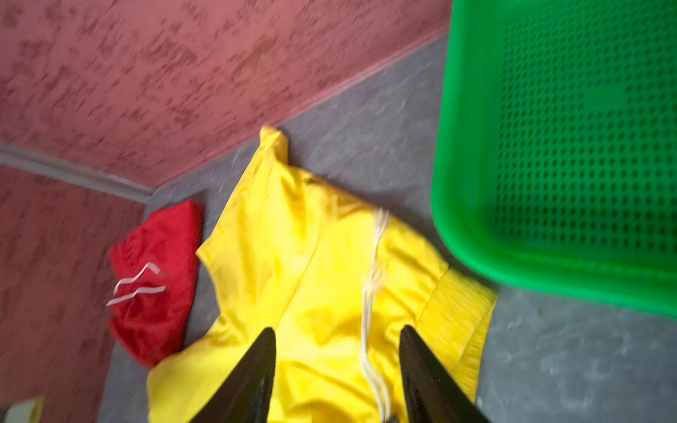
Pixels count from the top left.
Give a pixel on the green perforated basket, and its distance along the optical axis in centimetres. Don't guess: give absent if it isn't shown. (461, 164), 21.8 cm
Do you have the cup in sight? No
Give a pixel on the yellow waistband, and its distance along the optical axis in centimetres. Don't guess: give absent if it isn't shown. (457, 304), 23.1 cm
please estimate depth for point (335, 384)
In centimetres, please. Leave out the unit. 28.8
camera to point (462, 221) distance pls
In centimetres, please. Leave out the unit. 20.7
